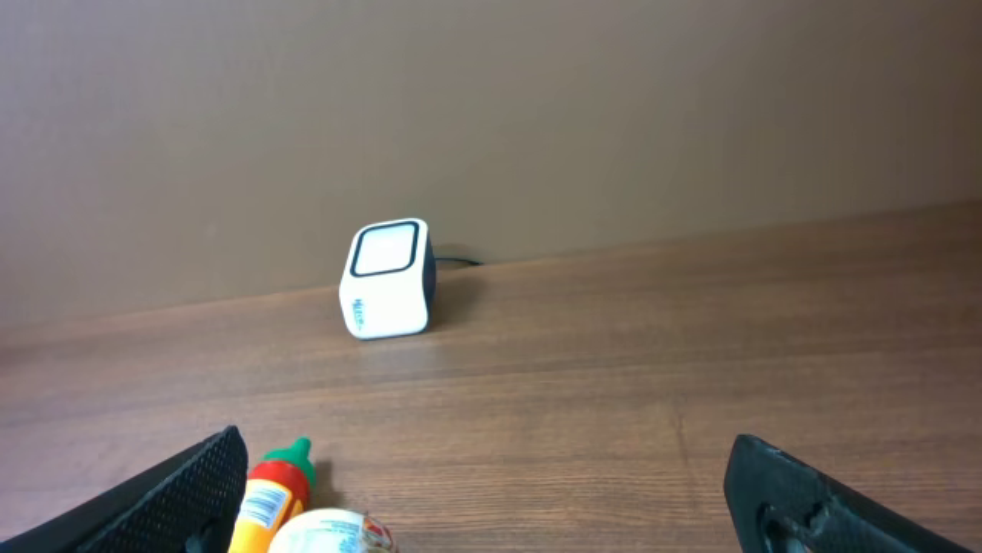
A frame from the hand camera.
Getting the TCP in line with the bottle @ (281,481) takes 0.13 metres to the left and 0.17 metres down.
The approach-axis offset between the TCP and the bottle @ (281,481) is 0.15 metres.
